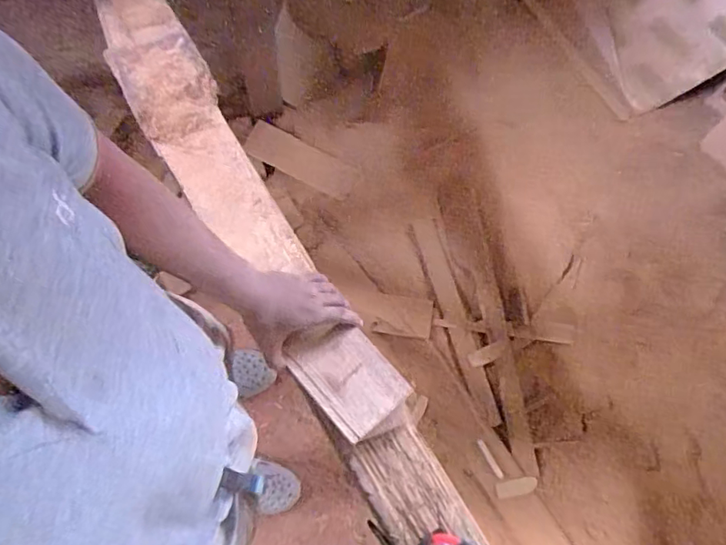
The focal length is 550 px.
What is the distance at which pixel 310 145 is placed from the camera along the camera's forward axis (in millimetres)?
1751

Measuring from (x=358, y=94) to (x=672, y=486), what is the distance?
1.48 m

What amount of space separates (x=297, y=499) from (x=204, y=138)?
3.277 ft

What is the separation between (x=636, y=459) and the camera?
1.50m

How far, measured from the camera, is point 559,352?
1565 millimetres

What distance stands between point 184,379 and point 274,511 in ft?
3.80

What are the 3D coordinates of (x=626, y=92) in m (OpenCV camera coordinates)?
(0.883, -0.602, 1.837)

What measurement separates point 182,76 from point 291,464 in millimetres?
1077

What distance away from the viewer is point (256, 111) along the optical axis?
1.73 m

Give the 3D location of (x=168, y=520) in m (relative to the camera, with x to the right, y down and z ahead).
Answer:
(-0.152, 0.193, 0.427)

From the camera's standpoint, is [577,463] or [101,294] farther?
[577,463]

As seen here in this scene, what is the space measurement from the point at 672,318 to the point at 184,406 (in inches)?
60.67

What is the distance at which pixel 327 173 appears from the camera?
1.74 m

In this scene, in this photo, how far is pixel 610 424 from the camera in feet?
5.00

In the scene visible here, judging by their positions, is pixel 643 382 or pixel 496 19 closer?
pixel 643 382

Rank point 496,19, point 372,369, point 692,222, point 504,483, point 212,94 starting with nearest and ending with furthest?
point 372,369 → point 212,94 → point 504,483 → point 692,222 → point 496,19

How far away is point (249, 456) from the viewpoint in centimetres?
73.0

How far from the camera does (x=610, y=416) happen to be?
1529mm

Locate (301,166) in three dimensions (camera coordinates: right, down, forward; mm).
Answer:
(-197, -336, 1740)

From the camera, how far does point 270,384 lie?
61.22 inches

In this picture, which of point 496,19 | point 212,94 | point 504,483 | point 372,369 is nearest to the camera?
point 372,369

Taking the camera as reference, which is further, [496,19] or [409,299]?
[496,19]

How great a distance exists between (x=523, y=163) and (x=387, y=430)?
122.3 cm
